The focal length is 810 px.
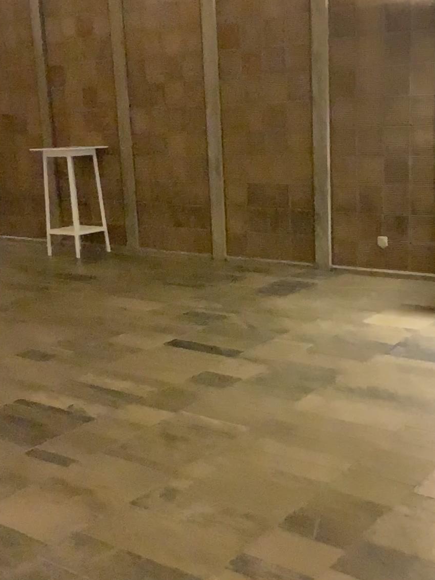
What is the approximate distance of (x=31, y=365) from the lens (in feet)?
16.1

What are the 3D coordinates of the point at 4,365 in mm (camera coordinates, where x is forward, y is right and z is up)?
(4920, -1276, -454)

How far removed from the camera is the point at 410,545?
283 cm

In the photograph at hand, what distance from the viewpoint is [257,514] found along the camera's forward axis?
10.1 feet

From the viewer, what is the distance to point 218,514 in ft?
10.2

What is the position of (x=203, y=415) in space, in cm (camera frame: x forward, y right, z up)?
(412, -7, -63)

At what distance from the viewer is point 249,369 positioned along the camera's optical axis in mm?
4777

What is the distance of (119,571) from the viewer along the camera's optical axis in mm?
2756

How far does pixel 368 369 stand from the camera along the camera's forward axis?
4.68m

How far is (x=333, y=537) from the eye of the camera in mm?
2899

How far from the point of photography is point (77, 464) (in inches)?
142
